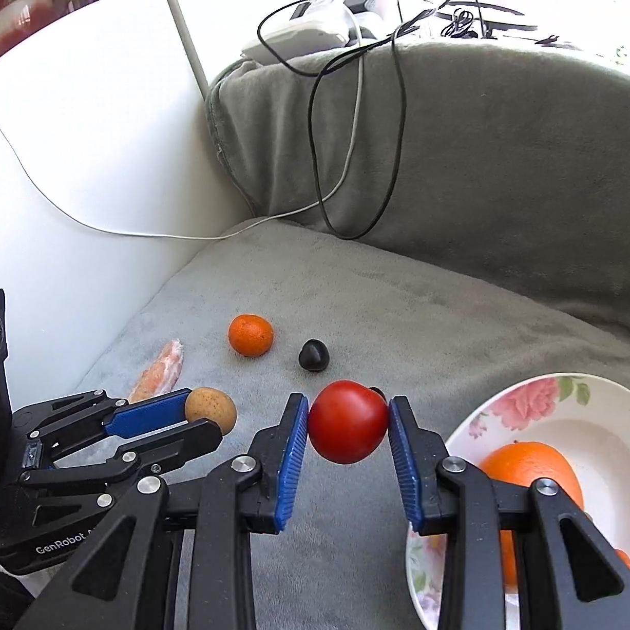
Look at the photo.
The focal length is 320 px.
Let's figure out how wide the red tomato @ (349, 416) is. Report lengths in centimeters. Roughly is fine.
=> 3 cm.
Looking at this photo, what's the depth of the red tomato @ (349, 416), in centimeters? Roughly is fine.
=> 11 cm.
